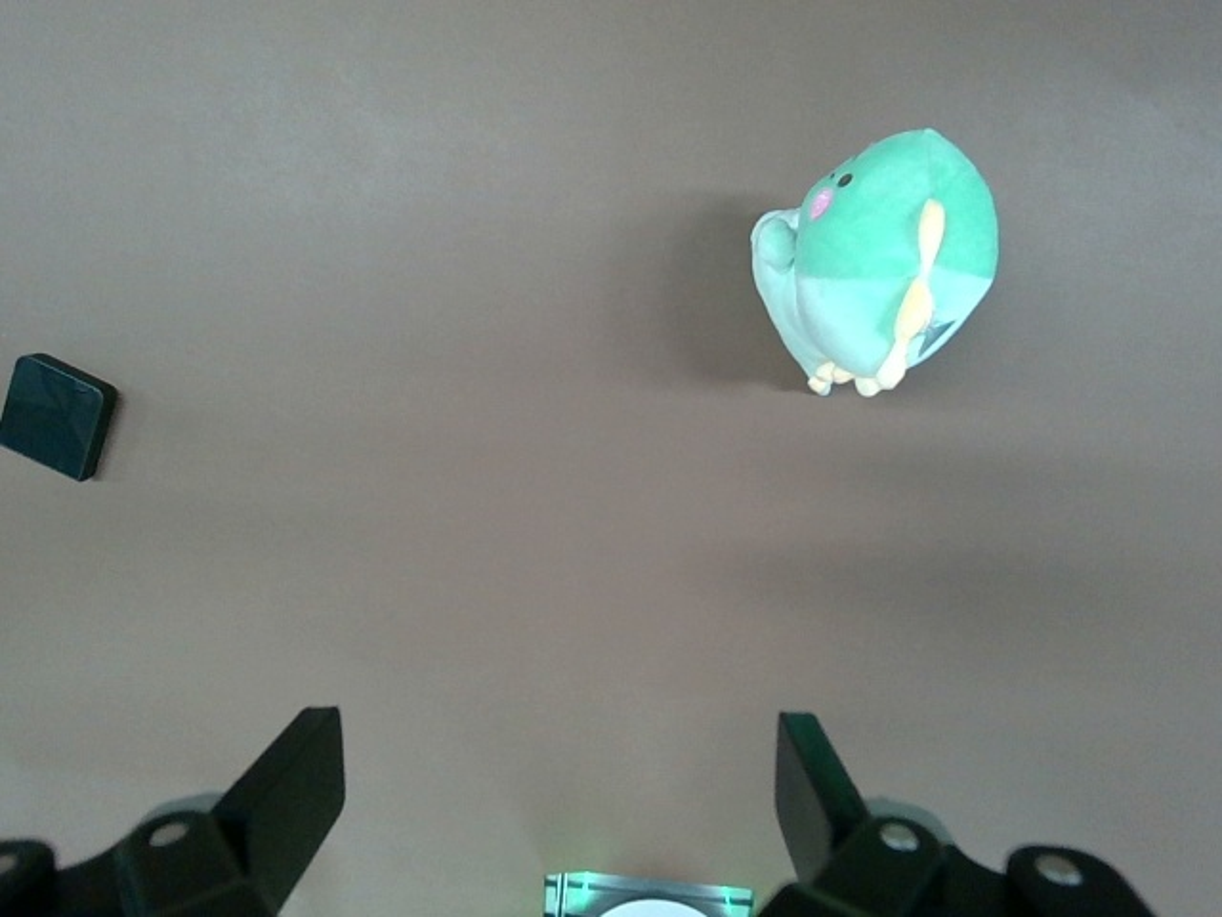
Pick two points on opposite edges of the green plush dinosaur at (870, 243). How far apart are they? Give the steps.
True size ≈ 10.9 cm
Opposite edges: (827, 176), (939, 349)
Apparent size = √((939 − 827)² + (349 − 176)²) = 206 px
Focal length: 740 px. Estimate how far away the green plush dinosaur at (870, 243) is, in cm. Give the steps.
Distance = focal length × true size / apparent size = 740 × 10.9 / 206 = 39.2 cm
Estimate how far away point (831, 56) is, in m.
0.506
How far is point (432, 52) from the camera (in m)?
0.519
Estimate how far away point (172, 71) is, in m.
0.531
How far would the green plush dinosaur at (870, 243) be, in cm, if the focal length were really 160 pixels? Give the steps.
Distance = focal length × true size / apparent size = 160 × 10.9 / 206 = 8.5 cm
